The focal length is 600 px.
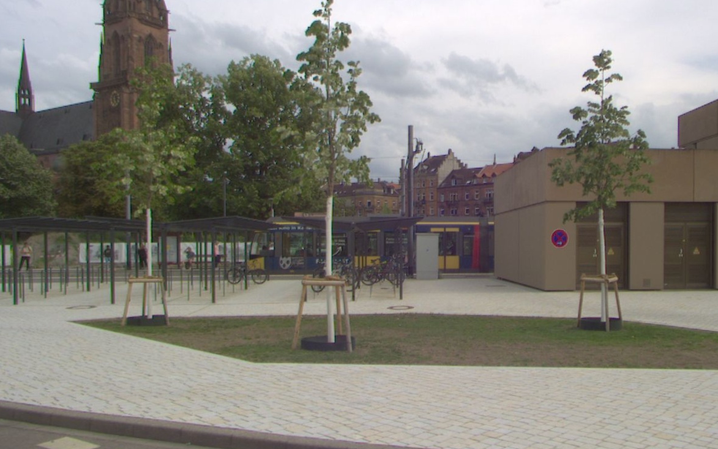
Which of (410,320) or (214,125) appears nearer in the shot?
(410,320)

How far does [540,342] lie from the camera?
10.7 metres

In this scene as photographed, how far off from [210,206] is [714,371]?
202 feet

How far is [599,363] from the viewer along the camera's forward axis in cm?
813

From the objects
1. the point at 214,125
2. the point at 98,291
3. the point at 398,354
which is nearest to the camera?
the point at 398,354

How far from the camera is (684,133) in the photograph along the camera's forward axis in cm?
2736

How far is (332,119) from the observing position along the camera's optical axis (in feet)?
32.1

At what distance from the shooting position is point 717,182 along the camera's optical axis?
18858mm

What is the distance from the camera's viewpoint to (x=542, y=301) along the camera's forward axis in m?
17.0

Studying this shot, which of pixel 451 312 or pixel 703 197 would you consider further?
pixel 703 197

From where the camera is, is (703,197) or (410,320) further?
(703,197)

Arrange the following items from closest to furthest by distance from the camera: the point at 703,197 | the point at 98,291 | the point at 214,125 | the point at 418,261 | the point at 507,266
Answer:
the point at 703,197 → the point at 98,291 → the point at 507,266 → the point at 418,261 → the point at 214,125

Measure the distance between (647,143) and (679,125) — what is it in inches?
723

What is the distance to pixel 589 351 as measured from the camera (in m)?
9.42

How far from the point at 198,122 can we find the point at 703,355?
6854 centimetres

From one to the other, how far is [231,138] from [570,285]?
2148 inches

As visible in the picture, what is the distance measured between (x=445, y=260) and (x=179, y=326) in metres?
19.8

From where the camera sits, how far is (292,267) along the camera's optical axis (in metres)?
32.3

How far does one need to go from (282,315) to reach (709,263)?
558 inches

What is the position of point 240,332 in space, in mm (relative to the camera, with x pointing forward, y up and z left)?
(13290, -2261, 2519)

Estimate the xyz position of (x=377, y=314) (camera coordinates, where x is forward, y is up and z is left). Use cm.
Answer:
(1593, -230, -50)

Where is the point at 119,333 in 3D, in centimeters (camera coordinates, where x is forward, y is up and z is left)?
(1193, -200, 449)

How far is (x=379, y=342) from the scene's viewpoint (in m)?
11.1
